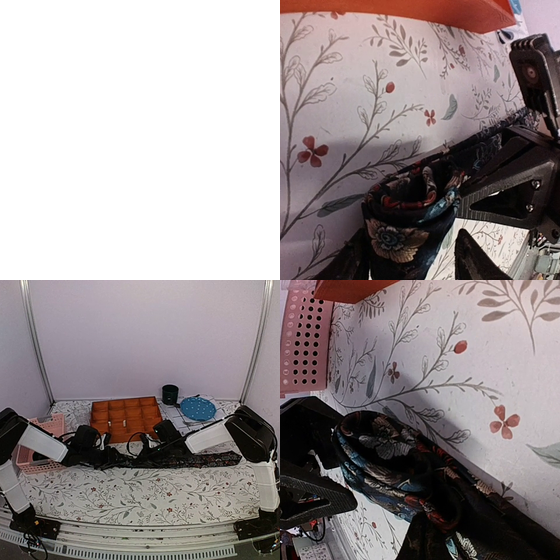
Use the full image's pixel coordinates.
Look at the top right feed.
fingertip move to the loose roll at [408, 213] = Left: 0.2 cm, up: 3.5 cm, back: 1.5 cm
